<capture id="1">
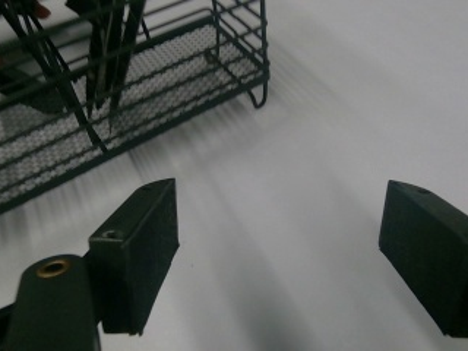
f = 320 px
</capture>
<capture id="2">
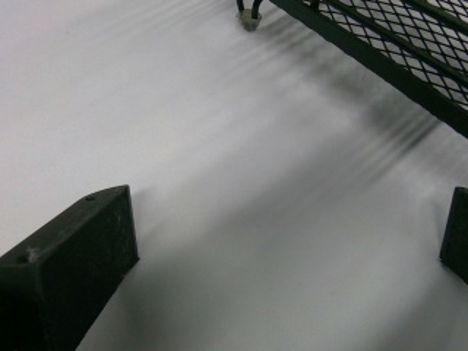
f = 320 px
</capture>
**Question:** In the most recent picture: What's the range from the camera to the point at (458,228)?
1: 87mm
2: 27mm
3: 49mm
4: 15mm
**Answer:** 1

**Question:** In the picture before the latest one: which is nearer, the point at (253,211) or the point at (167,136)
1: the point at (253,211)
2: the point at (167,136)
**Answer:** 1

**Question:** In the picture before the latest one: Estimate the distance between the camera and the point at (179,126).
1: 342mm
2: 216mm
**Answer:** 2

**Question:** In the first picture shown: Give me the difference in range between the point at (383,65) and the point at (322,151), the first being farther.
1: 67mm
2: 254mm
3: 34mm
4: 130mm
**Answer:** 3

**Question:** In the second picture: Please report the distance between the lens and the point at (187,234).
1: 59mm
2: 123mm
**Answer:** 2

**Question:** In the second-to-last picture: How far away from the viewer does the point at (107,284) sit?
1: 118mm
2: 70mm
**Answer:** 2

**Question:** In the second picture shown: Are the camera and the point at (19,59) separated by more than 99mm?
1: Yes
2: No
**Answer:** 1

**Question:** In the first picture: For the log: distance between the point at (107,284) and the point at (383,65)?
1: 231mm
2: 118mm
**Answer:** 1

